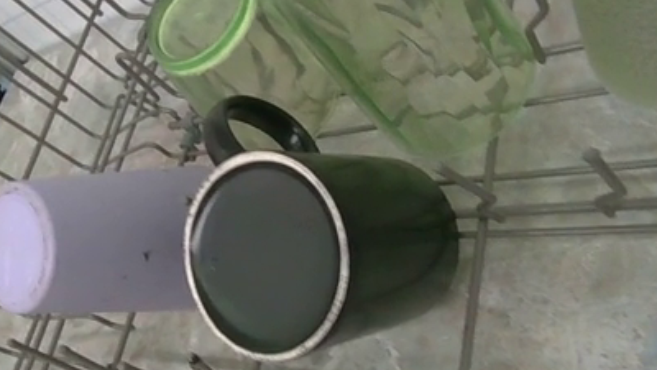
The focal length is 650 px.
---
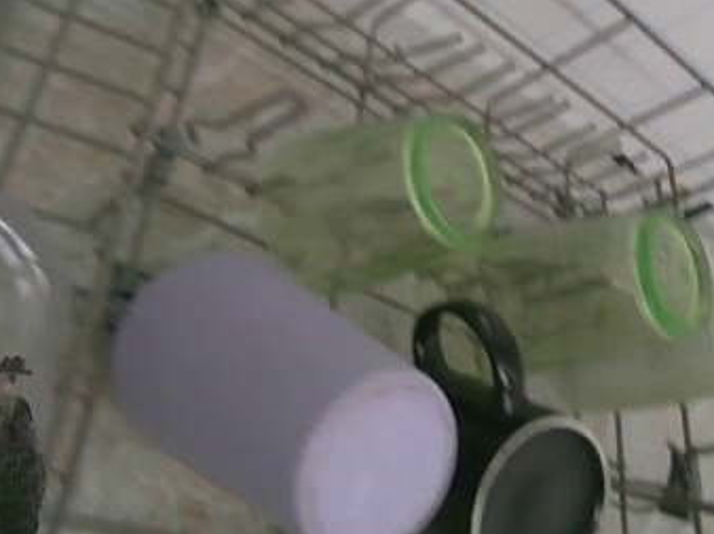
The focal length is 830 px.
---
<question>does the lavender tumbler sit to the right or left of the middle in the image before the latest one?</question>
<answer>Left.</answer>
